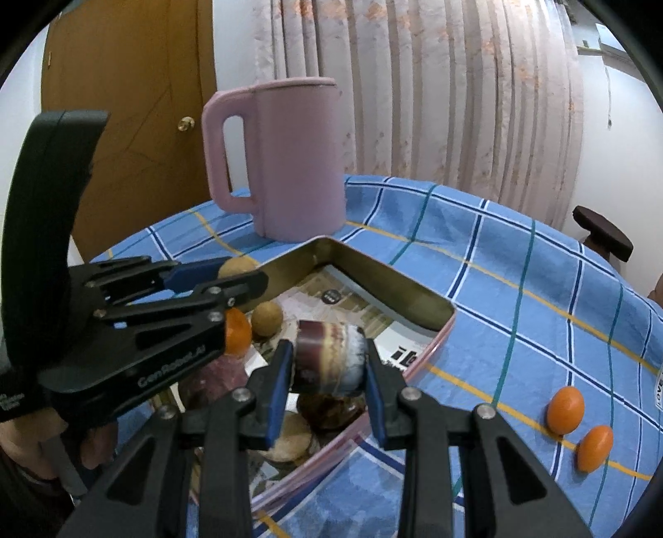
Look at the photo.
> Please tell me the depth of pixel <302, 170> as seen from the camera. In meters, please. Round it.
I'd estimate 0.28 m.
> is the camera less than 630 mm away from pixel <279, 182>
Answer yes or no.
yes
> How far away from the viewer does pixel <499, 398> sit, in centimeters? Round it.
The camera is 14 cm from pixel <499, 398>.
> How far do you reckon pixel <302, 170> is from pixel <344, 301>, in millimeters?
Best guess: 167 mm.
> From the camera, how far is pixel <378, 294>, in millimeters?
That's 228 mm.
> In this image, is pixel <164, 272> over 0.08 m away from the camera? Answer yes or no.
yes
